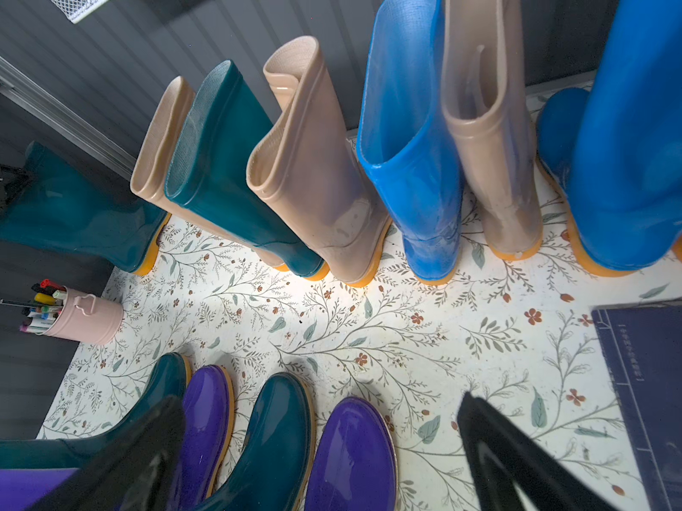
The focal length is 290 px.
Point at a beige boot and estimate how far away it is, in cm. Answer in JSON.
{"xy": [305, 176], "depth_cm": 24.1}
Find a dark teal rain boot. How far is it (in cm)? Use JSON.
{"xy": [64, 217], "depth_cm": 52.5}
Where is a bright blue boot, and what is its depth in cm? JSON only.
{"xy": [643, 146], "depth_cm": 22.2}
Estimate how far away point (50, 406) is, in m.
0.676
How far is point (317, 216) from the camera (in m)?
0.274
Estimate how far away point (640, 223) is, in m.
0.248
